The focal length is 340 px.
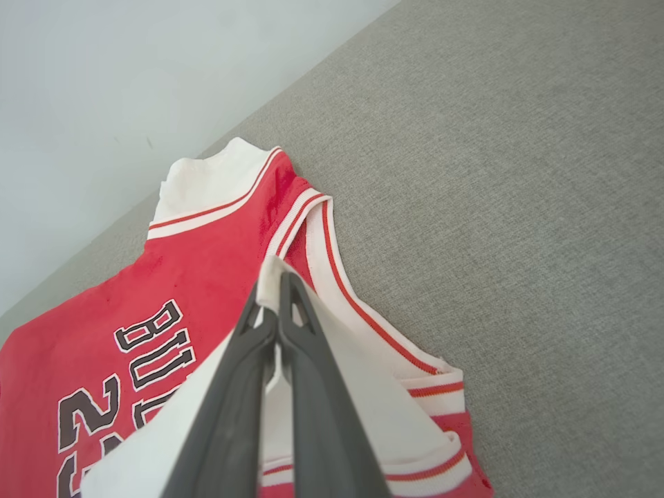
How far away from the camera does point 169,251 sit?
283mm

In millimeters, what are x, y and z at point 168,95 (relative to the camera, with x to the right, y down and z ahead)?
(-244, -231, 493)

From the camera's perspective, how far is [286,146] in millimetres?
316

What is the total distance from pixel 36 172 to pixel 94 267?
0.888 feet

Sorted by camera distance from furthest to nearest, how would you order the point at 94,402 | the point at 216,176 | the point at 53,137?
1. the point at 53,137
2. the point at 216,176
3. the point at 94,402

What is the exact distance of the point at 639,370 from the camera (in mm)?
142

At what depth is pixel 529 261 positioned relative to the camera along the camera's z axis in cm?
17.8

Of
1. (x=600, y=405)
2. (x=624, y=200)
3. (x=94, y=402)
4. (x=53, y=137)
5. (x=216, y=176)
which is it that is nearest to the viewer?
(x=600, y=405)

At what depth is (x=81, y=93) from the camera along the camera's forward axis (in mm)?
452

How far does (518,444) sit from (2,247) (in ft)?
2.693

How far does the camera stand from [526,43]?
261 mm

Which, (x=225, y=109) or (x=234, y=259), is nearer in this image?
(x=234, y=259)

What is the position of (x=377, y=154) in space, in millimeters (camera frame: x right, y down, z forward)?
(32, -68, 256)

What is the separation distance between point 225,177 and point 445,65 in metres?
0.205

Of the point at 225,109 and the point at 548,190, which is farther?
the point at 225,109

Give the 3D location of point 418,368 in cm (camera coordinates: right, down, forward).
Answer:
(4.3, 6.0, 17.0)

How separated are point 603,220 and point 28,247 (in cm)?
81.7

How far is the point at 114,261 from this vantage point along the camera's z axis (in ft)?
1.158

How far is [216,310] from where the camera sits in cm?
23.2

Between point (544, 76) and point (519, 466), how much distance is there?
229 millimetres

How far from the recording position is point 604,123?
0.202 meters

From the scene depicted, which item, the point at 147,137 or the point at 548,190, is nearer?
the point at 548,190

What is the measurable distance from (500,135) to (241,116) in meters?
0.436
